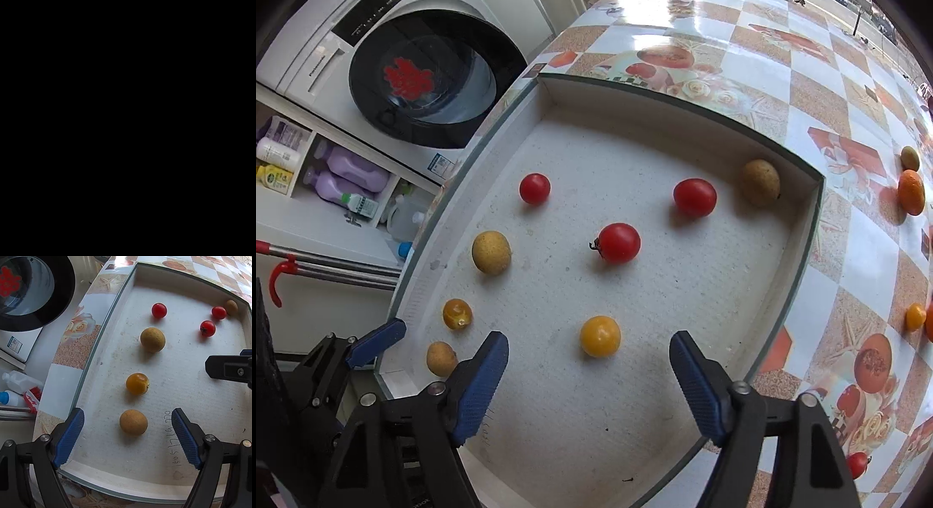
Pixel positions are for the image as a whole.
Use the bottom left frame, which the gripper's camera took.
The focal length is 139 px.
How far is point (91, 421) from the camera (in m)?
0.135
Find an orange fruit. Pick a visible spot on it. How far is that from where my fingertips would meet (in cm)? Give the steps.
Where the fingertips would meet: pixel (127, 408), depth ≈ 13.1 cm
Orange fruit: pixel (137, 383), depth ≈ 12.5 cm
Ahead = object depth - fingertip depth = 12.5 - 13.1 = -0.6 cm
Right of the fingertips ≈ 0.9 cm
Down from the fingertips ≈ -2.5 cm
Straight-line distance = sqrt(ahead^2 + right^2 + down^2) = sqrt((-0.6)^2 + 0.9^2 + (-2.5)^2) = 2.7 cm
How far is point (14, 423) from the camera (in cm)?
61.4
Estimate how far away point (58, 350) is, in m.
0.167
